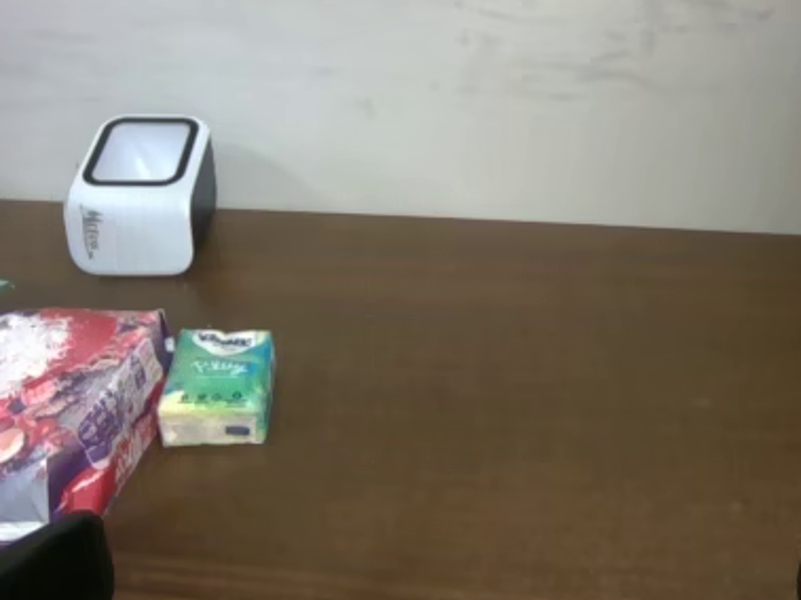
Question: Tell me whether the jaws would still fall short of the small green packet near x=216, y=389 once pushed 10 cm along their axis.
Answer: Yes

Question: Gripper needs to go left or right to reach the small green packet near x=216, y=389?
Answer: Left

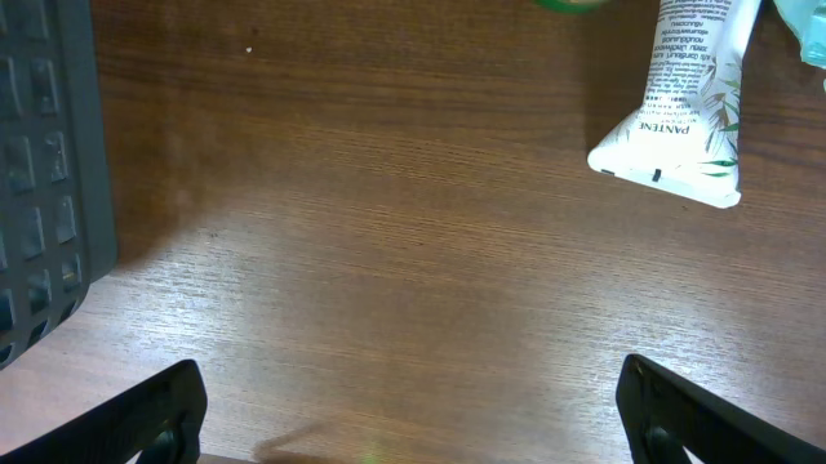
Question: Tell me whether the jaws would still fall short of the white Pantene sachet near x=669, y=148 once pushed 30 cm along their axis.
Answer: No

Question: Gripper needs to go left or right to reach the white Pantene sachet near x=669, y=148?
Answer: Right

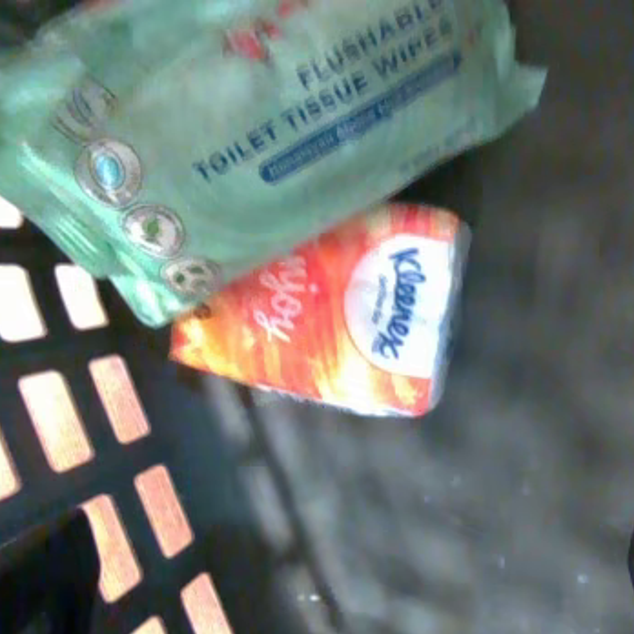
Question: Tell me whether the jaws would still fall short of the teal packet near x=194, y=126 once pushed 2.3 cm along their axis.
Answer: Yes

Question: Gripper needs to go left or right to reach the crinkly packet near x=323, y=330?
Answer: Left

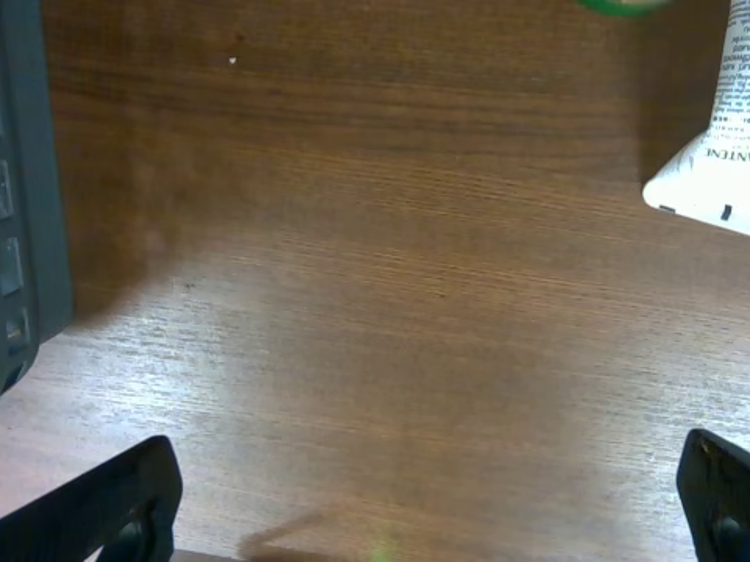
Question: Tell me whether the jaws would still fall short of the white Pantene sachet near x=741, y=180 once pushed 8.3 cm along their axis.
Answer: Yes

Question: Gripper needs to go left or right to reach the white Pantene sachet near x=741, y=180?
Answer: Right

